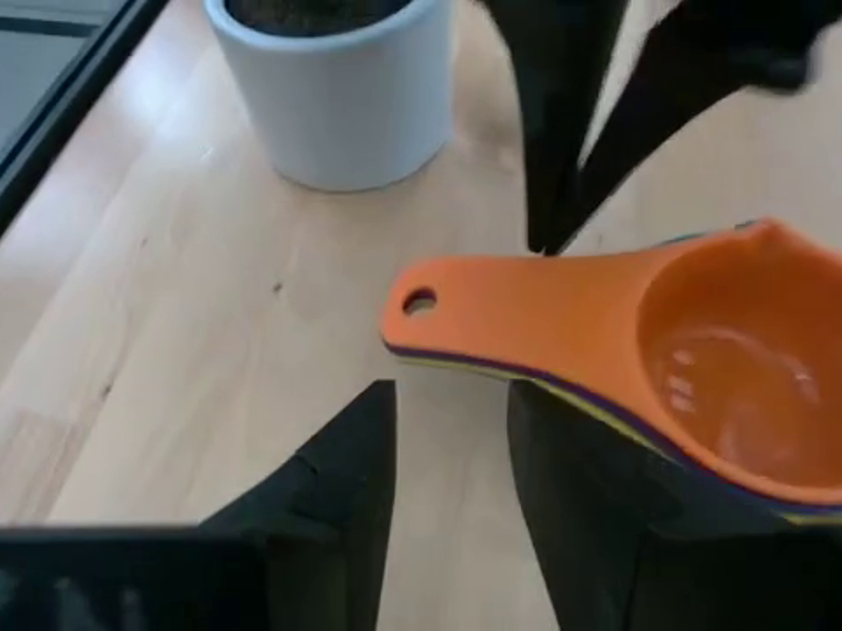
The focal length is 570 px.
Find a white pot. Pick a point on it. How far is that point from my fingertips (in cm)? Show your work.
Where the fingertips would meet: at (464, 412), depth ≈ 10.9 cm
White pot: at (348, 90), depth ≈ 20.3 cm
Ahead = object depth - fingertip depth = 20.3 - 10.9 = 9.4 cm
Right of the fingertips ≈ -3.3 cm
Down from the fingertips ≈ -9.9 cm
Total distance = √(ahead² + right² + down²) = √(9.4² + (-3.3)² + (-9.9)²) = 14.0 cm
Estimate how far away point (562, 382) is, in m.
0.14
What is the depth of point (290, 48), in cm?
19.1
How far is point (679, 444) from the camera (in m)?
0.13
